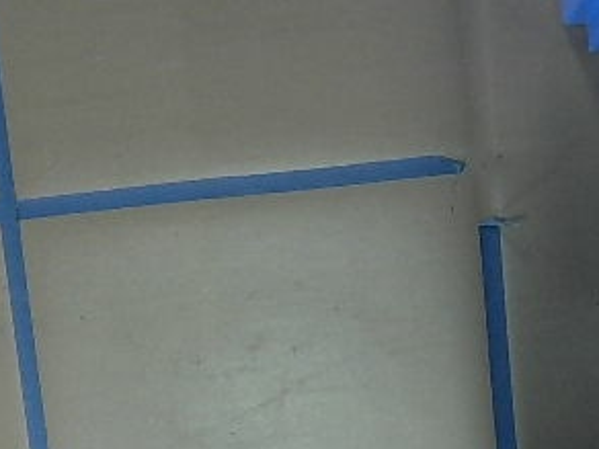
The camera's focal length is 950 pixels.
In camera coordinates, point column 386, row 165 has a depth of 46.6 centimetres.
The depth of point column 565, row 388 is 45.1 centimetres.
Looking through the camera, point column 462, row 341 is about 46.0 centimetres away.
Measured from the camera, point column 552, row 29 is 45.0 centimetres away.
In this image, the depth of point column 220, row 13 is roughly 48.0 centimetres.
distance from point column 366, row 257 to point column 220, row 13 is roughly 13.9 centimetres
From the lens, point column 366, row 257 is about 46.9 centimetres away.
Straight-line distance, point column 462, row 341 to point column 386, row 165: 9.4 centimetres.
